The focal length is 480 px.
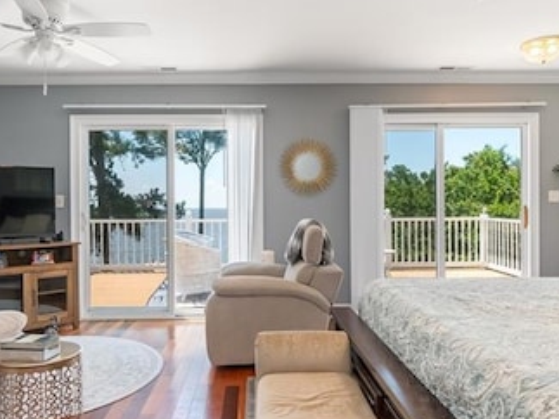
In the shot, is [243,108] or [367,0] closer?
[367,0]

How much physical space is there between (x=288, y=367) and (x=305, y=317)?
1177 millimetres

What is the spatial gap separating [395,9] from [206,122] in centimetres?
226

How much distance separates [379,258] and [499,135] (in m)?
1.81

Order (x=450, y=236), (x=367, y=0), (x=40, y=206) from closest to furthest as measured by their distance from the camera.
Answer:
(x=367, y=0) < (x=40, y=206) < (x=450, y=236)

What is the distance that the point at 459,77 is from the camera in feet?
16.3

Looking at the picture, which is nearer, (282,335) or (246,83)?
(282,335)

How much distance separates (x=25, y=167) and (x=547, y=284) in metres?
4.37

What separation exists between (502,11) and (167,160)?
127 inches

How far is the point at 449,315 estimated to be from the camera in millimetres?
1894

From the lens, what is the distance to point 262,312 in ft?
11.2

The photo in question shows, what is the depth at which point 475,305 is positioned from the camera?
6.83 feet

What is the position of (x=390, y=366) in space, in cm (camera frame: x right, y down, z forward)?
(45, 64, 200)

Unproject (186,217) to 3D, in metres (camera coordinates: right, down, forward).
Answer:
(-0.98, 0.08, 4.98)

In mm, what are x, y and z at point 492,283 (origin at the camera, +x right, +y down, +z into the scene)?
(1136, 395, 2636)

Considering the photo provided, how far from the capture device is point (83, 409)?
108 inches

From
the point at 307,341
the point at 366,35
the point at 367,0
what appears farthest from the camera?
the point at 366,35

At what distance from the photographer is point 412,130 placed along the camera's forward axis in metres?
5.11

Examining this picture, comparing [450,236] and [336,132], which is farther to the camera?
[450,236]

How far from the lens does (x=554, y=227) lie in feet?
16.5

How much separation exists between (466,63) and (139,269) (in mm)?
3907

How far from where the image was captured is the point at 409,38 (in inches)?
153

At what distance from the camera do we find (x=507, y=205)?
5304 mm
